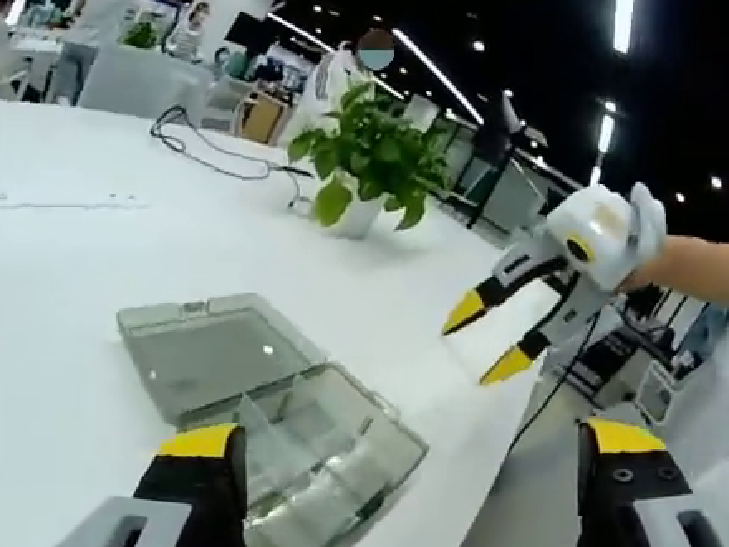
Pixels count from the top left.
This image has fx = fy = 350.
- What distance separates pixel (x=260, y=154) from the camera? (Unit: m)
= 1.077
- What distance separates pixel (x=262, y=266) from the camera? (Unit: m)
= 0.487
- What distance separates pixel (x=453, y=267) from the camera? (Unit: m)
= 1.004
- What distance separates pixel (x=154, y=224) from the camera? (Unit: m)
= 0.429
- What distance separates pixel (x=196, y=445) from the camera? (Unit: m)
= 0.088
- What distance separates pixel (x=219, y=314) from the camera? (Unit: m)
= 0.321
